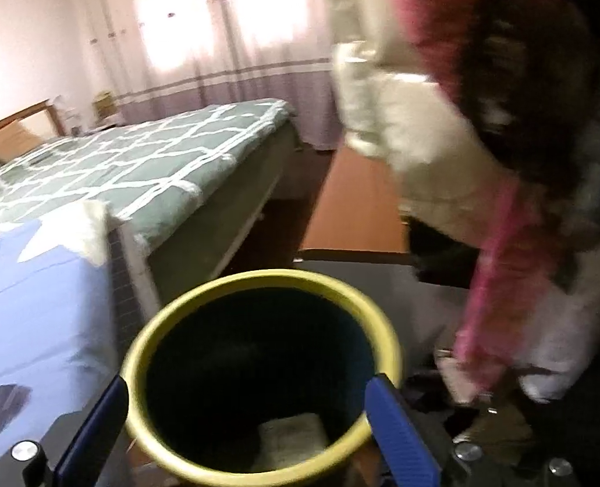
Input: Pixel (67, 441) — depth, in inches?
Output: roughly 2.4 inches
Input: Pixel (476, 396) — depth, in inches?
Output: roughly 10.1 inches
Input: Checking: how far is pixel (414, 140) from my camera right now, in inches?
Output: roughly 9.3 inches
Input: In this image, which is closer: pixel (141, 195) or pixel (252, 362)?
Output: pixel (252, 362)
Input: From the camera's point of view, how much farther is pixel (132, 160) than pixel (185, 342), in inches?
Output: roughly 43.6 inches
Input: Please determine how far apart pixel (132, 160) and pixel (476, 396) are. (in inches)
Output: roughly 62.3 inches
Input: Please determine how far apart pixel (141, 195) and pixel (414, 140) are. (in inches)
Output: roughly 37.6 inches
